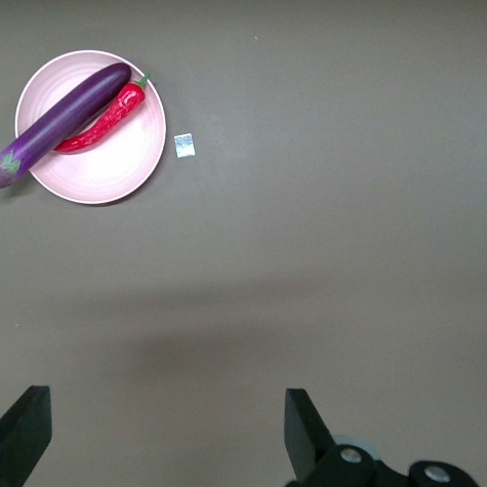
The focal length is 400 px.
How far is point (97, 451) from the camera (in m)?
0.586
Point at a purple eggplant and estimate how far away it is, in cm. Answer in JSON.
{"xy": [79, 107], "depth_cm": 50.2}
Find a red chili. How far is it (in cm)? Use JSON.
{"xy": [131, 96], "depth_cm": 51.4}
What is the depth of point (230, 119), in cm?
54.4
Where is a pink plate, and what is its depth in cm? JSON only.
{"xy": [99, 174], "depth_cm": 54.8}
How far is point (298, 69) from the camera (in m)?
0.537
